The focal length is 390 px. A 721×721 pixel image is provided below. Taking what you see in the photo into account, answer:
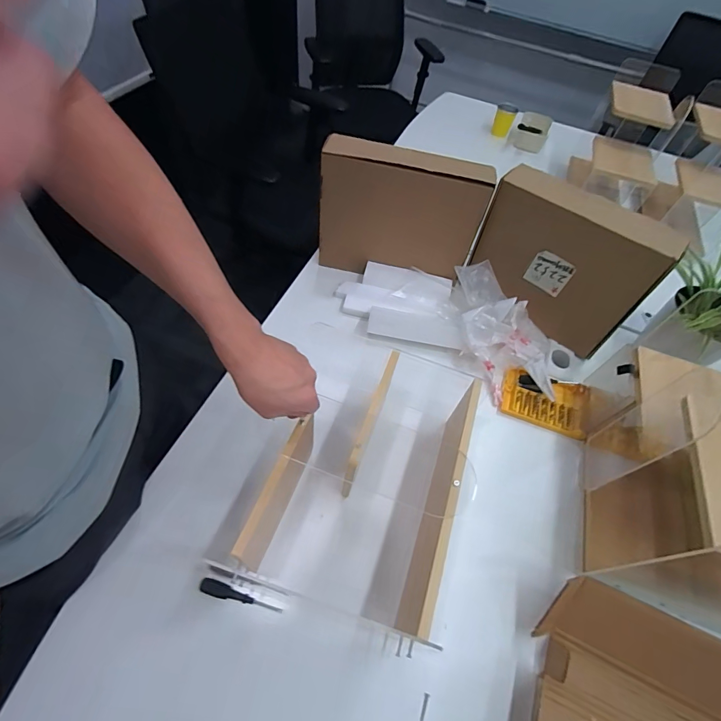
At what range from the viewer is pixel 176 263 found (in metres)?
0.339

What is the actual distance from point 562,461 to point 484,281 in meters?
0.386

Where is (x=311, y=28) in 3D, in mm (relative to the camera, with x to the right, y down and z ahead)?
(-238, -1616, 1877)

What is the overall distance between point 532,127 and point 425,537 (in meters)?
1.333

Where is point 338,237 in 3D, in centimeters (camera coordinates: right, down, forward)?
(-5.5, -30.8, 96.5)

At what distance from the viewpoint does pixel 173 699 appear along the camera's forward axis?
495mm

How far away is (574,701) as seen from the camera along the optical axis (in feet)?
1.598

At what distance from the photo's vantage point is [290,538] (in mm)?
566

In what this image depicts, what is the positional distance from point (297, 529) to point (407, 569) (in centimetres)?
16.9

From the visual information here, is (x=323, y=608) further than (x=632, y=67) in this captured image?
No

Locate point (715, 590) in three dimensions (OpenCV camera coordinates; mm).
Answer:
(490, 317, 534)

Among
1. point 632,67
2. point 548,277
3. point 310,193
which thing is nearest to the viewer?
point 548,277

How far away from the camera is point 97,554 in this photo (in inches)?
20.31

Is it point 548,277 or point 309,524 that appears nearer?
point 309,524

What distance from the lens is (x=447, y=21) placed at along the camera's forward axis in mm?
2198

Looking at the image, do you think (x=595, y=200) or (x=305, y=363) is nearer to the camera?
(x=305, y=363)

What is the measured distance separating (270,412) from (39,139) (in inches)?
11.58

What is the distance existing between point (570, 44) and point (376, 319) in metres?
2.197

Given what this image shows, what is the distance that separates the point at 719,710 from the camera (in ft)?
1.563

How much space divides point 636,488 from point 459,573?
1.072 feet

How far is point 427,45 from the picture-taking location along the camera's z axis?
1.782 metres

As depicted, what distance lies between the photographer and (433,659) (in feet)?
1.625

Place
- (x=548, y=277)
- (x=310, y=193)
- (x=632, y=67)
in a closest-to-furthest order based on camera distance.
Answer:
(x=548, y=277), (x=310, y=193), (x=632, y=67)
